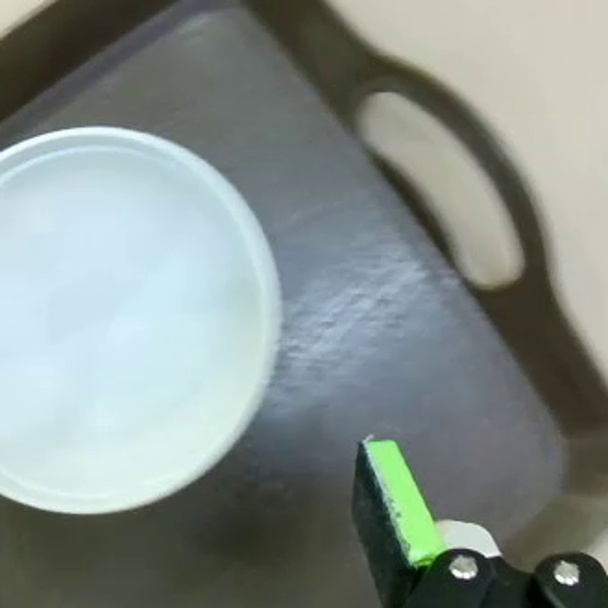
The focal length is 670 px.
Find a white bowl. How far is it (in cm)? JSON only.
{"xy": [87, 315], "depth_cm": 23.5}
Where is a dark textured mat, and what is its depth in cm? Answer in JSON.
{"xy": [381, 357], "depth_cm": 23.6}
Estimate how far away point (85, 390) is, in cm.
22.9
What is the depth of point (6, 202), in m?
0.208
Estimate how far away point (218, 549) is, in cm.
23.2
